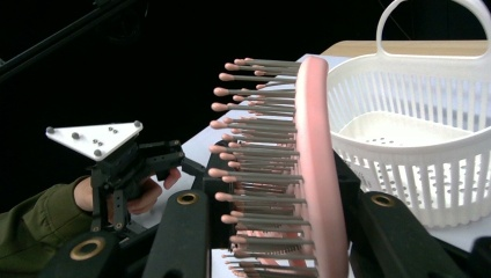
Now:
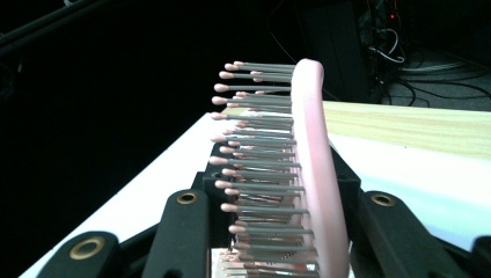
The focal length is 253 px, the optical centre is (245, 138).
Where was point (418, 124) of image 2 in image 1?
out of view
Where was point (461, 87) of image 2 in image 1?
out of view
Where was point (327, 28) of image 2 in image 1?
out of view
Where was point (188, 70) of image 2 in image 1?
[279, 23]
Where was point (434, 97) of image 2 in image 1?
out of view
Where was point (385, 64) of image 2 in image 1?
out of view
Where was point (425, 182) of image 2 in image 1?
out of view
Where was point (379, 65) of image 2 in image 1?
out of view
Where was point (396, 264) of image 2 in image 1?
on the gripper
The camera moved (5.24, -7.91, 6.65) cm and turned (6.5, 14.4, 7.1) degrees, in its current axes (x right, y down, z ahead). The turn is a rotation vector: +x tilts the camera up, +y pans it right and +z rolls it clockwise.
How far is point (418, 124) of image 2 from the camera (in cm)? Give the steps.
Match in image 1: out of view, so can't triangulate
Depth by eye ≈ 29.8 cm
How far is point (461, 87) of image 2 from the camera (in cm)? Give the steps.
Match in image 1: out of view, so can't triangulate
Depth by eye ≈ 120.3 cm
